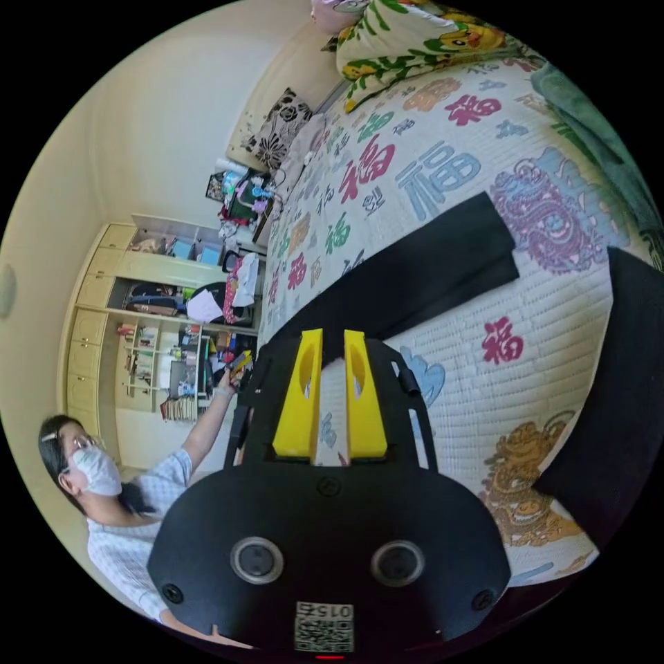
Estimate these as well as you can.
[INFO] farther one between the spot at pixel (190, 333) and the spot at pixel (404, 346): the spot at pixel (190, 333)
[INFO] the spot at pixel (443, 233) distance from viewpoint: 20.2 cm
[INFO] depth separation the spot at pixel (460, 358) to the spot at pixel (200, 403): 170.9 cm
